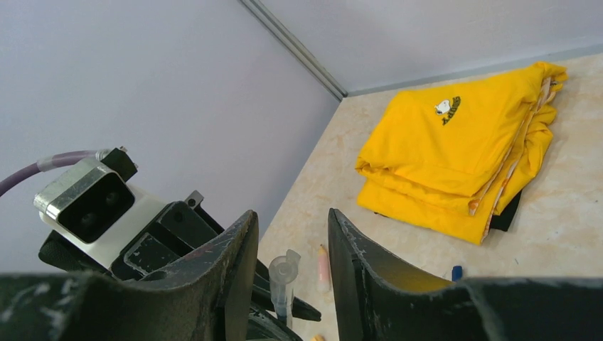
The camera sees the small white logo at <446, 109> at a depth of 521 mm.
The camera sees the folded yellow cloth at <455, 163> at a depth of 479 mm.
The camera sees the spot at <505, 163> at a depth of 428 mm.
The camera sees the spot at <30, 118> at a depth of 610 mm.
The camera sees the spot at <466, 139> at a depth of 478 mm.
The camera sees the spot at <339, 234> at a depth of 109 mm.
